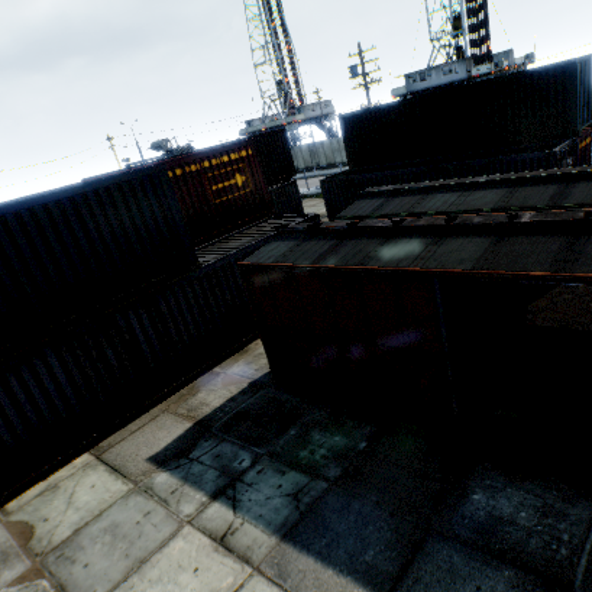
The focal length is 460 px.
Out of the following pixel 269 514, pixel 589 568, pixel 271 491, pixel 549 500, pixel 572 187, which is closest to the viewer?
pixel 589 568

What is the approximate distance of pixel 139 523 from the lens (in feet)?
29.4

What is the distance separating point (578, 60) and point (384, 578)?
2019 cm

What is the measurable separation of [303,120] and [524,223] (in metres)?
66.4

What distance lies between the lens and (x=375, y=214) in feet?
39.9

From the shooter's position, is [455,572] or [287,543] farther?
[287,543]

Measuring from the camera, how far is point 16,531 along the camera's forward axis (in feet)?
31.8

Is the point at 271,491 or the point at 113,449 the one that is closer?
the point at 271,491

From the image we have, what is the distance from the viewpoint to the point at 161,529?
28.4ft

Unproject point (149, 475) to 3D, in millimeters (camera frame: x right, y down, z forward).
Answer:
(-3142, 3902, 10239)

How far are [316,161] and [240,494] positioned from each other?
174ft

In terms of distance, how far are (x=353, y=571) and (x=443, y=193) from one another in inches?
352

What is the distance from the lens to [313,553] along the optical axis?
7.26 metres

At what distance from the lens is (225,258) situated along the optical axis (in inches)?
564

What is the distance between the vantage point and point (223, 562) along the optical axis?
7588mm

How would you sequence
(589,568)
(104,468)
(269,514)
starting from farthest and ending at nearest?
(104,468)
(269,514)
(589,568)

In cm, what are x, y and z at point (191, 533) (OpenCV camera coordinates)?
(-184, 425, 836)

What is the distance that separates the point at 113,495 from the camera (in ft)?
32.6

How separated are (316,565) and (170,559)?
2625 millimetres

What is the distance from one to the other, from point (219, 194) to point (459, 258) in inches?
451

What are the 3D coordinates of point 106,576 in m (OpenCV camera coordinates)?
(-3.18, 4.75, 7.99)

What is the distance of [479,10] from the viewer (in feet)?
160
